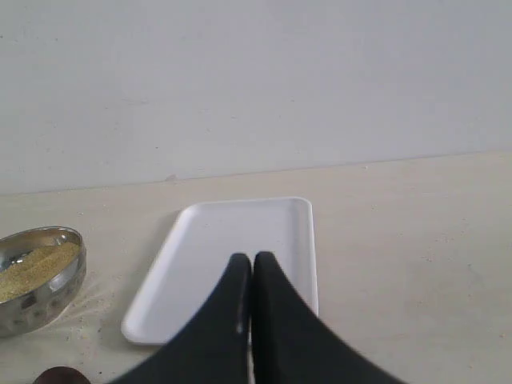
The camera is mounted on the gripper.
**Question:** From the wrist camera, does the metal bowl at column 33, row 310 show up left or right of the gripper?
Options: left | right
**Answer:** left

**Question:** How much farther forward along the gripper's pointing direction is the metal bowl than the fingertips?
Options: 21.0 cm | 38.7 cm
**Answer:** 21.0 cm

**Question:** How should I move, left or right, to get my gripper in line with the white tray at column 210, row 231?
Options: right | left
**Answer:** left

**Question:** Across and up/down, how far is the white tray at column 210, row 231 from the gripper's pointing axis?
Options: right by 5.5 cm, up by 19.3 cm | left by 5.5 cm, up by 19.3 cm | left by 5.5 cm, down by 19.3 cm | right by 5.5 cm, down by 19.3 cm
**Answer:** left by 5.5 cm, down by 19.3 cm

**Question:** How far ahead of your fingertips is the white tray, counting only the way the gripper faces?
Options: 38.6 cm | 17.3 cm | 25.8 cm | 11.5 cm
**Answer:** 38.6 cm

